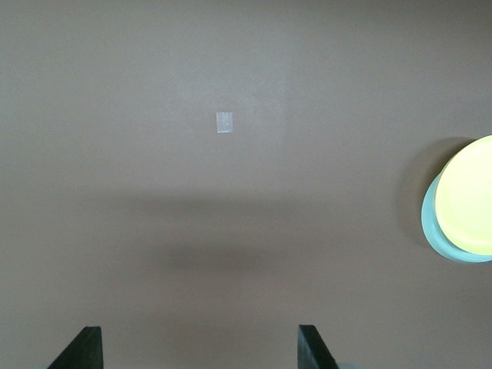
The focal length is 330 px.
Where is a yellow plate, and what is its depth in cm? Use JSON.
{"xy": [464, 187], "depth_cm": 50.1}
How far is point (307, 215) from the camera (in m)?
0.530
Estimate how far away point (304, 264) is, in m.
0.545
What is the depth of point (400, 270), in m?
0.549
